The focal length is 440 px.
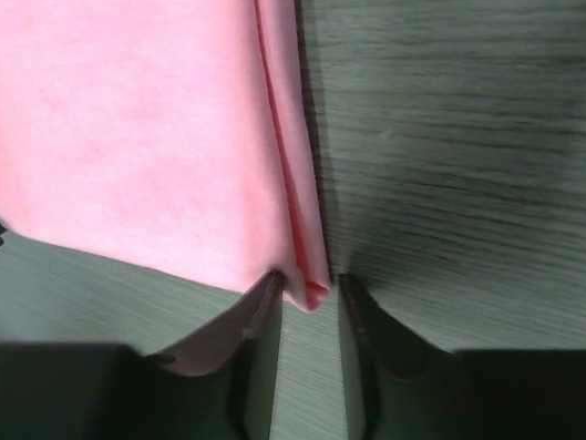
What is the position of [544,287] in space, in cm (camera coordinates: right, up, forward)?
(6.7, -1.8, 11.2)

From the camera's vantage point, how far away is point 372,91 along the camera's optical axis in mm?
113

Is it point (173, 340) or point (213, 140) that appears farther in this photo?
point (173, 340)

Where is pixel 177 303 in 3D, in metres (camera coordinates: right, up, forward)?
(-0.060, -0.043, 0.229)

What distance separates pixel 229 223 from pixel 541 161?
9.4 centimetres

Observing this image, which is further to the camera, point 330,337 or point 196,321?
point 196,321

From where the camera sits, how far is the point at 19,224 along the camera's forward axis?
0.234 meters

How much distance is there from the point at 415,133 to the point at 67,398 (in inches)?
3.93

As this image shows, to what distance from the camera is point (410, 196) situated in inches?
4.79

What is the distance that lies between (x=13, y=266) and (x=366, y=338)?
351 millimetres

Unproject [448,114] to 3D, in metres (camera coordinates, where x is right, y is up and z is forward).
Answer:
(0.038, 0.026, 0.105)

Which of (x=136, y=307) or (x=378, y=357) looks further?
(x=136, y=307)

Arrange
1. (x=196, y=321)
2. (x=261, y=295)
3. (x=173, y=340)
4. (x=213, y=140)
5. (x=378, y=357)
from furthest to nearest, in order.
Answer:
1. (x=173, y=340)
2. (x=196, y=321)
3. (x=213, y=140)
4. (x=261, y=295)
5. (x=378, y=357)

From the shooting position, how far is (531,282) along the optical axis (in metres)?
0.113

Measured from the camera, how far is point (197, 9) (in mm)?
116

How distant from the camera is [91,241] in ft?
0.661

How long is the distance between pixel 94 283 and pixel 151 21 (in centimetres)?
19.6

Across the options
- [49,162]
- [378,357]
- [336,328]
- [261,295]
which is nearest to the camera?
[378,357]

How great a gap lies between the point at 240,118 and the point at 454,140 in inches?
2.31

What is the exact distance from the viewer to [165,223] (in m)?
0.166

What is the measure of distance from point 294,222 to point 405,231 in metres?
0.035

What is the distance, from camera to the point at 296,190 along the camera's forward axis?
13.2 cm

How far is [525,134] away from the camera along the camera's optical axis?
0.097m
